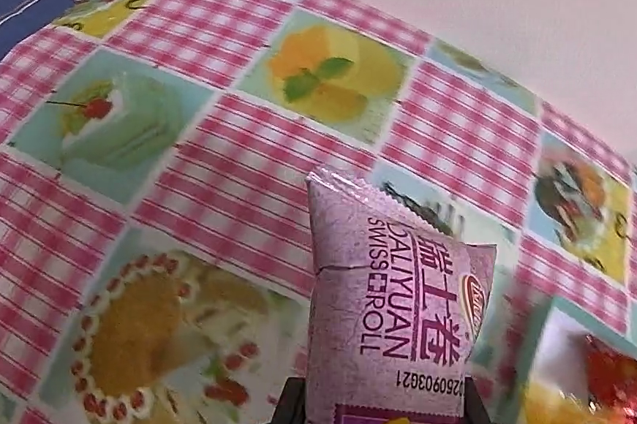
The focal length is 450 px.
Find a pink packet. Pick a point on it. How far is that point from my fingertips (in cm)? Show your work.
Where the fingertips would meet: pixel (375, 392), depth ≈ 13.1 cm
Pink packet: pixel (399, 292), depth ≈ 9.7 cm
Forward = object depth − fingertip depth = 9.7 − 13.1 = -3.4 cm
Right of the fingertips ≈ 0.5 cm
Down from the fingertips ≈ -3.1 cm
Total distance = √(forward² + right² + down²) = √((-3.4)² + 0.5² + (-3.1)²) = 4.6 cm
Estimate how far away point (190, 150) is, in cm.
26.0
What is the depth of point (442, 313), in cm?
9.9
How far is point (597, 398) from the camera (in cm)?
27.0
